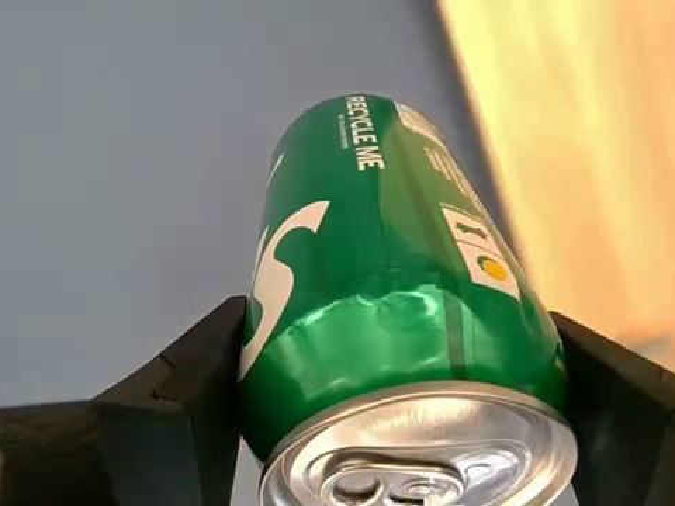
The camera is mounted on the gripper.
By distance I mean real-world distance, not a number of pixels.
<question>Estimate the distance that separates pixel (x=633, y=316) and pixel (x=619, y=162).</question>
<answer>83 millimeters</answer>
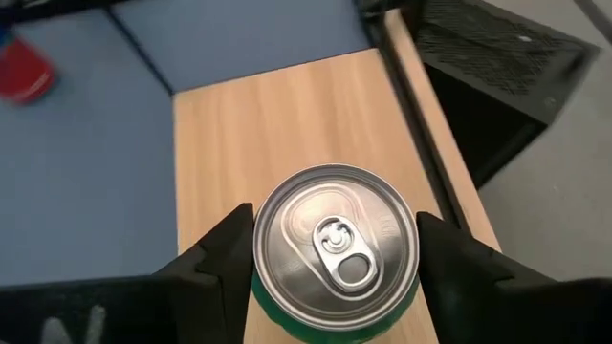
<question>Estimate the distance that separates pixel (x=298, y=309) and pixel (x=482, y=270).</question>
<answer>47 millimeters</answer>
